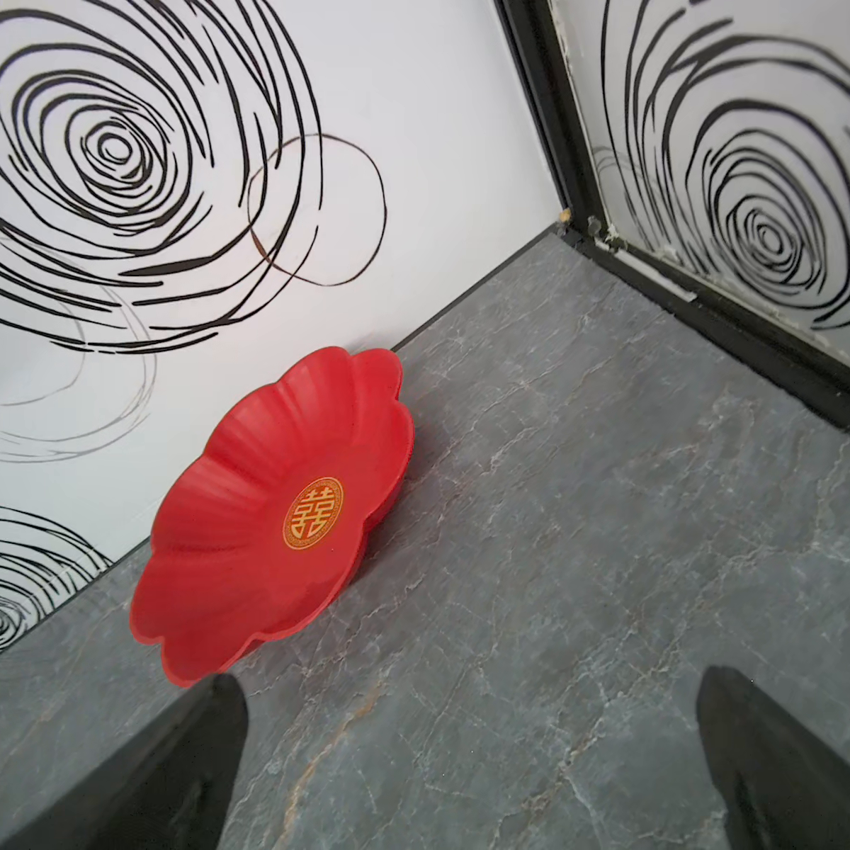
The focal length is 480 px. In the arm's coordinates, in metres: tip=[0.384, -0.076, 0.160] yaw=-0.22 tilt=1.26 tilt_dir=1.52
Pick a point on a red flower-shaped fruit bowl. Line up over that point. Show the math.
Red flower-shaped fruit bowl: pixel (269, 515)
Spot straight below the gripper: (640, 795)
Error right in the picture ~ -0.267 m
Error up in the picture ~ 0.203 m
Picture right, in the arm's axes = (cos(yaw), sin(yaw)) = (cos(-0.22), sin(-0.22)) = (0.976, -0.218)
Picture up, in the arm's axes = (-sin(yaw), cos(yaw)) = (0.218, 0.976)
Move = error right * picture right + error up * picture up = -0.267 * (0.976, -0.218) + 0.203 * (0.218, 0.976) = (-0.216, 0.256) m
New position = tip + move = (0.384, -0.076) + (-0.216, 0.256) = (0.168, 0.180) m
Length of the move = sqrt((-0.216)**2 + 0.256**2) = 0.335 m
Lined up before moving (within 0.02 m)? 0.335 >= 0.02, so no
